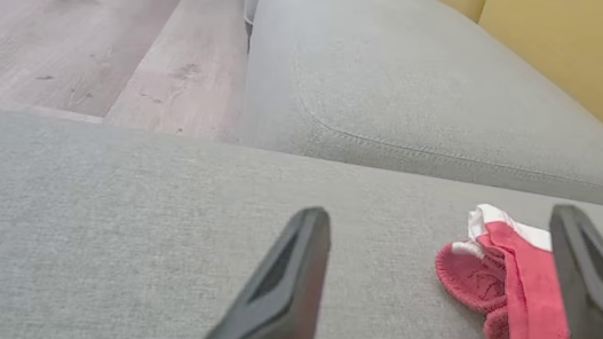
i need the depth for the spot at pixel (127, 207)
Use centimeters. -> Around 30.6 centimeters.
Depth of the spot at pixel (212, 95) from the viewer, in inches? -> Around 57.3 inches.
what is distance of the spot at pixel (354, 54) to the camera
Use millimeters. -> Around 779 millimeters.
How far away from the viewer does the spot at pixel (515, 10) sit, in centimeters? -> Around 137.9 centimeters.
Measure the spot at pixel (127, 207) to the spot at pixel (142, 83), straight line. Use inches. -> Around 46.0 inches.
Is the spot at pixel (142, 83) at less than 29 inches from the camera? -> No.
